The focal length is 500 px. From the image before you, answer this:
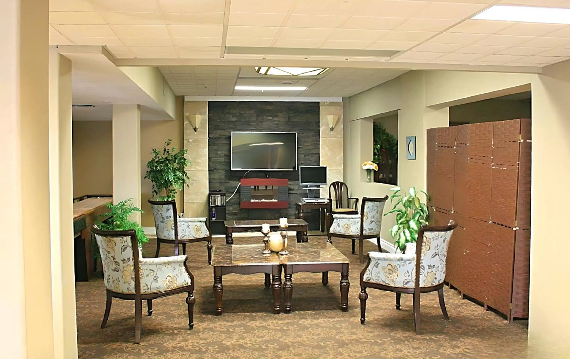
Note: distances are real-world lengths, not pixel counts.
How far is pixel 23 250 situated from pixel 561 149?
391 centimetres

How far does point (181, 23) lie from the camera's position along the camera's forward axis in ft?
9.00

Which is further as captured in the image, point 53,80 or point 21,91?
point 53,80

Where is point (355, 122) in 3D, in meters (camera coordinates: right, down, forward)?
(1.40, -1.14, 9.91)

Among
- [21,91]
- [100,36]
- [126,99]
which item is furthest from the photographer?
[126,99]

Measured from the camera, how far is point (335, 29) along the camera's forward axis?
2922 millimetres

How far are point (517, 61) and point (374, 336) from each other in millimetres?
2568

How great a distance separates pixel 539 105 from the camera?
4242 mm

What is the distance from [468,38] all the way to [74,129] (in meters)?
8.92

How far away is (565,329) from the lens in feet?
13.1

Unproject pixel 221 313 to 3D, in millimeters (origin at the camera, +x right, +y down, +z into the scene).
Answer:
(-642, 1355, 5035)

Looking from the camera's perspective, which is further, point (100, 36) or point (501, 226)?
point (501, 226)

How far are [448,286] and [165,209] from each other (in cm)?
393

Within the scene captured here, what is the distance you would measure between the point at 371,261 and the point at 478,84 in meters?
2.18

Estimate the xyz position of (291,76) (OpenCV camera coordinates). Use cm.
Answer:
(9, -154, 745)

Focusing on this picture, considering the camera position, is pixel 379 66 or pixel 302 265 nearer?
pixel 379 66

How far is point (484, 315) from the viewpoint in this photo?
4.98 meters

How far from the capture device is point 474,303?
539cm

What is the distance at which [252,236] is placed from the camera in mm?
9844

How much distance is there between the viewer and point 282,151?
1023cm

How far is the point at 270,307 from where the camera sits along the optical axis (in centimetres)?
528

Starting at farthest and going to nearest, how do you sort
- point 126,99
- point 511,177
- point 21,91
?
point 126,99, point 511,177, point 21,91

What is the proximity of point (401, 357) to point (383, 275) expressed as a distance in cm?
87
